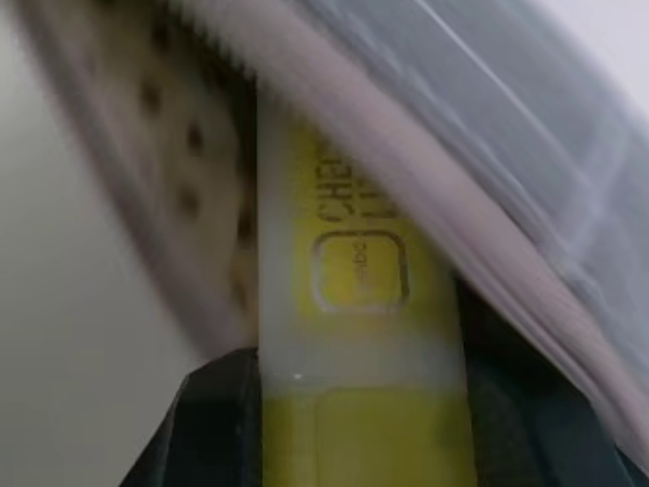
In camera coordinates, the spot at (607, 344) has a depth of 8.2 cm.
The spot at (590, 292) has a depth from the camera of 8.5 cm.
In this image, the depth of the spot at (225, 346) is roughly 10.5 cm.
